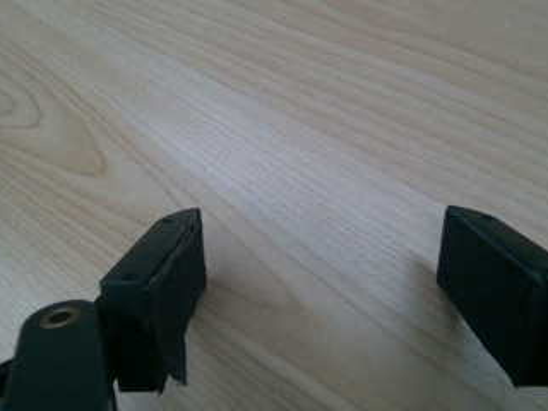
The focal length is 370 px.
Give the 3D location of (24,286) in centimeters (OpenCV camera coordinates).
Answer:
(-8.1, 2.6, 12.4)

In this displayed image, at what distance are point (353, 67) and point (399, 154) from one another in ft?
0.147

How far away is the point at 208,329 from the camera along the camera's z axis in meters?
0.116

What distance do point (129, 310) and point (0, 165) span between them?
11.5cm

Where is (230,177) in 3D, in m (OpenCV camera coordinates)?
(-0.016, -0.010, 0.137)

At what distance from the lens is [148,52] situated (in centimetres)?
16.6

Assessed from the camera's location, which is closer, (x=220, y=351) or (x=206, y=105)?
(x=220, y=351)

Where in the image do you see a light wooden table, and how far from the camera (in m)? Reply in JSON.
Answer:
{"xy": [341, 103], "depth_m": 0.145}

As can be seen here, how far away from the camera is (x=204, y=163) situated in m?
0.140

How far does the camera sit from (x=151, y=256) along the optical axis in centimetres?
7.4

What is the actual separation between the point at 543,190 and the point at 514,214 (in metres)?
0.015

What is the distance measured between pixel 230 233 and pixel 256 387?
0.160ft

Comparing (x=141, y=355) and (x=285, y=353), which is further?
(x=285, y=353)

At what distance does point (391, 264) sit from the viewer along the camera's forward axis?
12.1 centimetres

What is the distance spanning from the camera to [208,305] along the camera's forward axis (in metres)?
0.119

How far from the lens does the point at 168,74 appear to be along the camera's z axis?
160mm

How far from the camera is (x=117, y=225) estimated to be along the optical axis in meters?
0.132

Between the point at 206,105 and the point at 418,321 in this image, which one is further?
the point at 206,105
